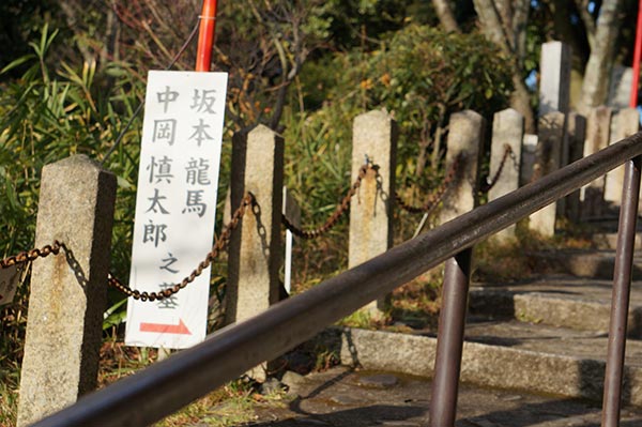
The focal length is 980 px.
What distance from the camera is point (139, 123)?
6.37 meters

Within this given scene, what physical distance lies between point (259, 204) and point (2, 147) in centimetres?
158

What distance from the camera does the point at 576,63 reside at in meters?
17.5

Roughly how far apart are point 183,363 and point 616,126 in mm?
9855

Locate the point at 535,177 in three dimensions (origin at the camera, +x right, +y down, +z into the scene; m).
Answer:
(1.75, -0.30, 8.00)

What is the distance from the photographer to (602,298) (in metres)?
5.69

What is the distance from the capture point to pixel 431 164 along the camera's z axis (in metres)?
8.19

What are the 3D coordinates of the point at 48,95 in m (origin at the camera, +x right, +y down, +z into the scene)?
(-1.61, -0.70, 5.81)

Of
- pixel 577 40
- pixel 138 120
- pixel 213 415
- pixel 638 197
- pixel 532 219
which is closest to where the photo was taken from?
pixel 638 197

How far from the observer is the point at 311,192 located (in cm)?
719

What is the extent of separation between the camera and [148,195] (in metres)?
4.15

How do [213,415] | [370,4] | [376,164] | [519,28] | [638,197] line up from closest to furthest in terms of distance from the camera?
[638,197] < [213,415] < [376,164] < [519,28] < [370,4]

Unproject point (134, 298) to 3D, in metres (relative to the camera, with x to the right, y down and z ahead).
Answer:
(-0.74, 0.33, 3.88)

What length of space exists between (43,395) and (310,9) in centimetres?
823

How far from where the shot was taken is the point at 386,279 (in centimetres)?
141

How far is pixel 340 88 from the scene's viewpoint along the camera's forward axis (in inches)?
360

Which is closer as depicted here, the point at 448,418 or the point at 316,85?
the point at 448,418

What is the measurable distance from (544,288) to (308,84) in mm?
6746

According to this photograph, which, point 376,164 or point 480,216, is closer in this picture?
point 480,216

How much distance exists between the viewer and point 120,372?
4117mm

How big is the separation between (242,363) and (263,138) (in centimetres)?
321

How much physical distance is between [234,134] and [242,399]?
117 cm

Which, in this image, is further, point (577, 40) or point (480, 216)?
point (577, 40)
